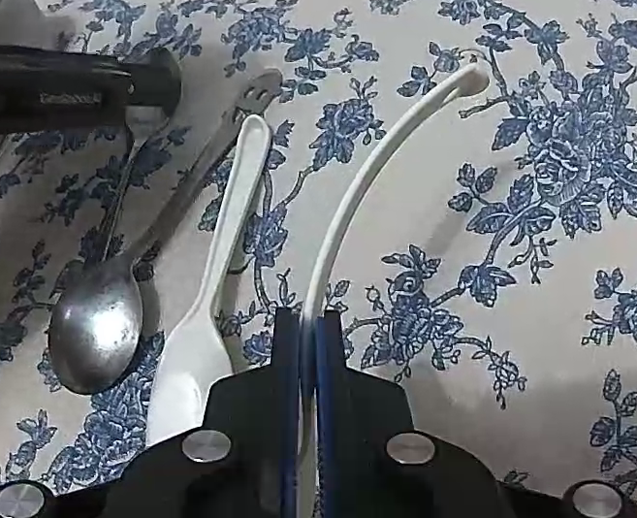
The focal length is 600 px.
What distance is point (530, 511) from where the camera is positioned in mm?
77

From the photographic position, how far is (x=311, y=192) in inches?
9.00

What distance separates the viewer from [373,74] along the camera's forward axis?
25.3 cm

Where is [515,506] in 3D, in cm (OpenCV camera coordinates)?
(2.8, 3.6, 7.7)

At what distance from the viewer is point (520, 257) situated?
0.641 ft

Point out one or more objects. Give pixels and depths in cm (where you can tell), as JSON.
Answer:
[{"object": "white ladle", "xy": [377, 159]}, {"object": "big spoon", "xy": [96, 334], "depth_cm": 21.5}, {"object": "white spoon", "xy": [233, 206], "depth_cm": 22.9}]

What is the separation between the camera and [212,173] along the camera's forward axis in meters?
0.244

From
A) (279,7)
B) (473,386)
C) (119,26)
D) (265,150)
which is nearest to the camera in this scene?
(473,386)

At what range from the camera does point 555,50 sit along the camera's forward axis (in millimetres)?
236

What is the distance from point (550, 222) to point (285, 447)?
14.7cm

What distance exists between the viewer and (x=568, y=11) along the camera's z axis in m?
0.246

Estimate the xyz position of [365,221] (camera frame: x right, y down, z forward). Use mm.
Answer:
(17, -13, 217)

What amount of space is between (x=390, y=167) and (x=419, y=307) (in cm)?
5.9

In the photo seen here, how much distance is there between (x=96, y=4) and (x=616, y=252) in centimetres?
33.1

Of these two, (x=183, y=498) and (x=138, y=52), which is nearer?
(x=183, y=498)

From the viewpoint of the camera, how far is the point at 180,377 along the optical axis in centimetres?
18.5

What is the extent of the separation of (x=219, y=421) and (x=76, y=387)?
0.456 feet

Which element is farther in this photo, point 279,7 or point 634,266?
point 279,7
